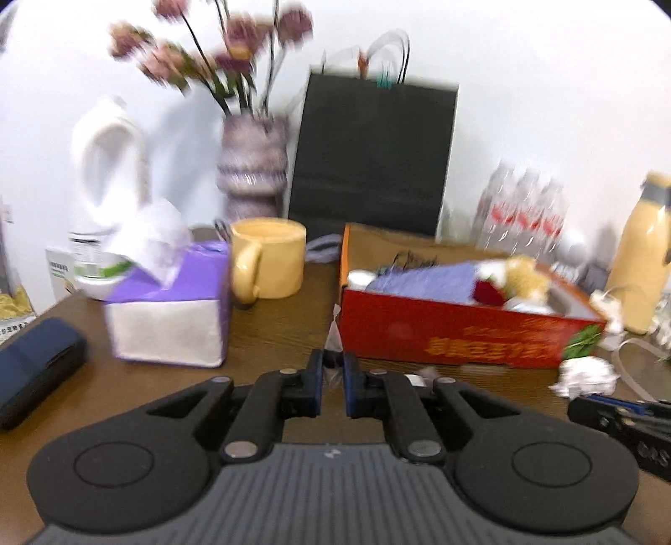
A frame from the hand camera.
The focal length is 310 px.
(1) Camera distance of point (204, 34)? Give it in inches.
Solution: 19.4 inches
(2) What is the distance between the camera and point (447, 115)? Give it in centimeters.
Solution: 42.4 centimeters
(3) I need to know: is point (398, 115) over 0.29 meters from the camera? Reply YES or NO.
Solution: YES
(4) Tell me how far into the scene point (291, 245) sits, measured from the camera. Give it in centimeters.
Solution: 35.6 centimeters
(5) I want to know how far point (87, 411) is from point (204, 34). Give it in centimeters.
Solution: 74.0 centimeters
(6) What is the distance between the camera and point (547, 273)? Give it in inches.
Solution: 16.2 inches
